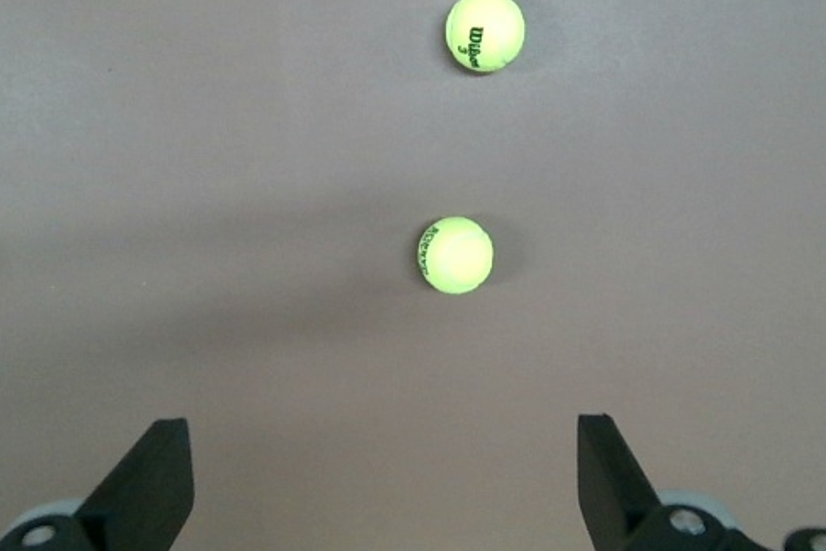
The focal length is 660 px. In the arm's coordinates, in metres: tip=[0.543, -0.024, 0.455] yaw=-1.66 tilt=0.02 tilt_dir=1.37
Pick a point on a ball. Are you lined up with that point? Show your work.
Ball: at (485, 26)
Spot straight below the gripper: (423, 198)
Gap right in the picture ~ 0.054 m
Gap up in the picture ~ 0.148 m
Picture right, in the arm's axes = (cos(yaw), sin(yaw)) = (cos(-1.66), sin(-1.66)) = (-0.089, -0.996)
Picture up, in the arm's axes = (-sin(yaw), cos(yaw)) = (0.996, -0.089)
Move = gap right * picture right + gap up * picture up = 0.054 * (-0.089, -0.996) + 0.148 * (0.996, -0.089) = (0.143, -0.067) m
New position = tip + move = (0.543, -0.024) + (0.143, -0.067) = (0.686, -0.091) m
Length of the move = sqrt(0.143**2 + (-0.067)**2) = 0.158 m
Lined up (within 0.02 m)? 0.158 >= 0.02, so no
